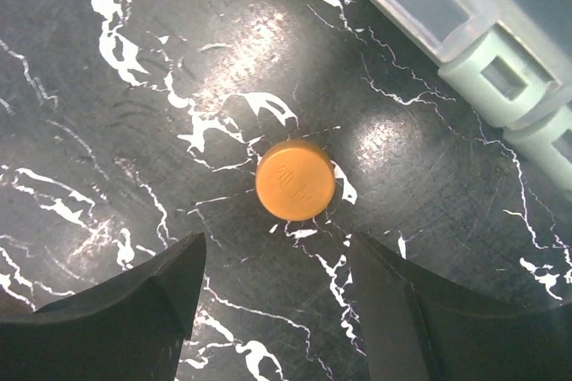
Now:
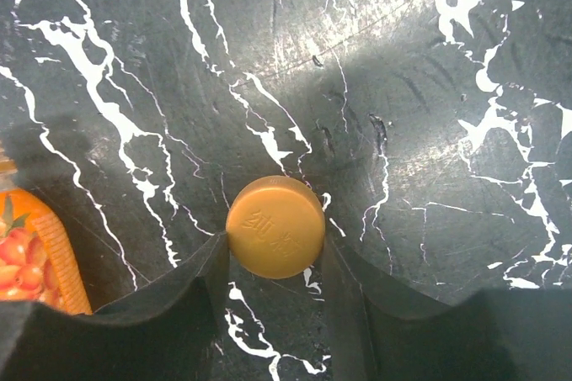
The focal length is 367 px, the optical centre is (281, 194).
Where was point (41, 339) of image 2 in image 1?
on the gripper
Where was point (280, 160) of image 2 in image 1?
[78, 219]
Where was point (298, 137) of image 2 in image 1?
[79, 198]
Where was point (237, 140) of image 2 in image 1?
[40, 219]
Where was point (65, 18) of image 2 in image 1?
out of view
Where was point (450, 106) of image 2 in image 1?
[165, 128]
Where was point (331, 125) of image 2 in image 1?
[95, 179]
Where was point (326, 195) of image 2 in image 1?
[123, 230]
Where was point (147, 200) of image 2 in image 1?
[8, 288]
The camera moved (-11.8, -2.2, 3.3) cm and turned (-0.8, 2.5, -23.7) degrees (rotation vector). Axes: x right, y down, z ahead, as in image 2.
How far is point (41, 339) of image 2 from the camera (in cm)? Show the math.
Same point in image 1: it moves with the camera, so can't triangulate
Estimated depth ≈ 3.4 cm
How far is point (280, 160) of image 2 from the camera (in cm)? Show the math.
Same point in image 1: (78, 219)
Lens distortion: small
With the camera's turn undone = (78, 219) rotated by (0.8, -2.5, 23.7) degrees = (65, 125)
Parallax in x = 65 − 280 = -215 px
Pixels from centre = 65 − 281 = -216 px
Depth = (focal length × move right − pixels from centre × move ahead) ÷ parallax = (367 × (-11.8) − (-216) × 3.3) ÷ (-215) = (-4330.6 − (-712.8)) ÷ (-215) = -3617.8 ÷ (-215) = 16.8 cm
